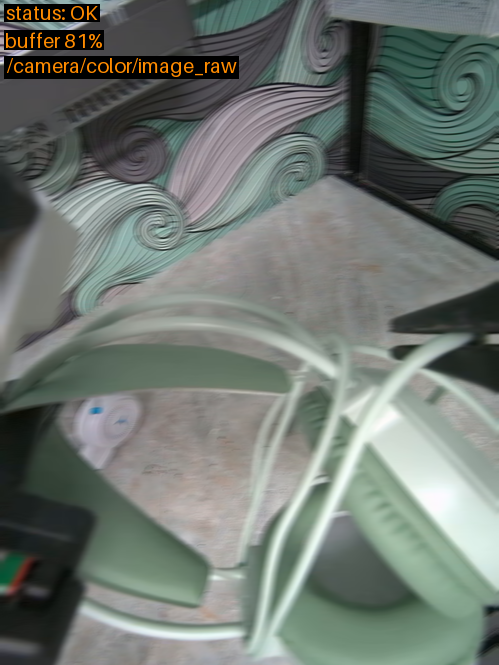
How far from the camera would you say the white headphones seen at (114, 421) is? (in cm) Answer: about 42.6 cm
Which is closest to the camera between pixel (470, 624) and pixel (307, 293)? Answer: pixel (470, 624)
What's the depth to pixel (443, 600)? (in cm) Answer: about 10.4 cm
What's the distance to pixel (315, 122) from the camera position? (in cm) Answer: about 64.4 cm
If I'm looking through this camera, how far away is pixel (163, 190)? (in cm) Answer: about 60.3 cm
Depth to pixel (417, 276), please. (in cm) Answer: about 50.9 cm
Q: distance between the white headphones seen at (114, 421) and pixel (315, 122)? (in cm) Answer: about 72.5 cm
